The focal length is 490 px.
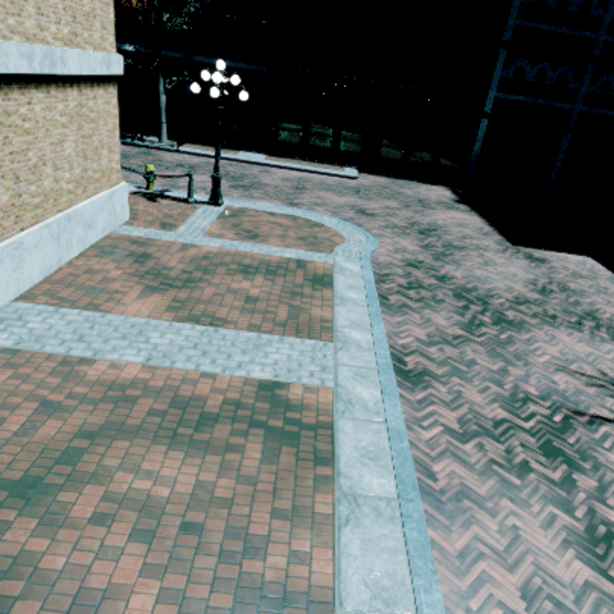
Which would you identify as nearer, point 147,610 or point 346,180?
point 147,610

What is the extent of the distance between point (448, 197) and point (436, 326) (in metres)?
13.9

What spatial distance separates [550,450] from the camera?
6.09 meters

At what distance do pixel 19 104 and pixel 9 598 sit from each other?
680 centimetres

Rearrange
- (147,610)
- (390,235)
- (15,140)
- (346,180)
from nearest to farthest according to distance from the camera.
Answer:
(147,610) < (15,140) < (390,235) < (346,180)

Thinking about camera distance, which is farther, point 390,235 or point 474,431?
point 390,235

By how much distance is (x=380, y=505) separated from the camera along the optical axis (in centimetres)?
476

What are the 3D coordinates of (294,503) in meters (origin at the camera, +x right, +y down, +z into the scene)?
(-0.11, 1.93, 4.70)

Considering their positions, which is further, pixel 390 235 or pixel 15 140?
pixel 390 235

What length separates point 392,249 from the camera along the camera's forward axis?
13.2m

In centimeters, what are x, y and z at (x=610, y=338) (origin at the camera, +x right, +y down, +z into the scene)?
(617, 66, 957)

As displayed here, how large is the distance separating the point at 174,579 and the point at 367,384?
11.9 ft

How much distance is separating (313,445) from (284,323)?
299 centimetres

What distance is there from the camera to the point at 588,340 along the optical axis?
9370 millimetres

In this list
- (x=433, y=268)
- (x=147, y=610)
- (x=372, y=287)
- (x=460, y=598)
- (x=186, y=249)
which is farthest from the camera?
(x=433, y=268)

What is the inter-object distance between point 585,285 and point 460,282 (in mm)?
3832

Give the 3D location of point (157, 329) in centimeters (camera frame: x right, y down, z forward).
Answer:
(-221, 36, 741)

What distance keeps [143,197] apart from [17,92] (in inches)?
263

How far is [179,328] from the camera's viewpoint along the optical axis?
7.53 meters

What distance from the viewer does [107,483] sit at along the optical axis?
15.4 feet

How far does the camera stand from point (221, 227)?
12.5 meters

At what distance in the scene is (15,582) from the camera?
3.72 metres

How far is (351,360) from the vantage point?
23.9ft
